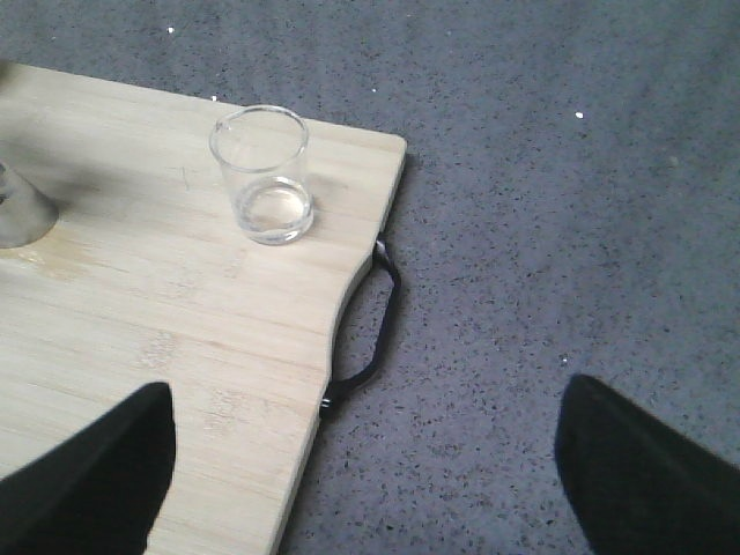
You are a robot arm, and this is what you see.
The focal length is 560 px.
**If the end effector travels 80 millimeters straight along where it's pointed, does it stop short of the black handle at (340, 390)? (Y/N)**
Y

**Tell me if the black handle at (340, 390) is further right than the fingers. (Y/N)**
N

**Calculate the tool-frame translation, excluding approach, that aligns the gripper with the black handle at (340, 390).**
left: 15 millimeters, then down: 80 millimeters

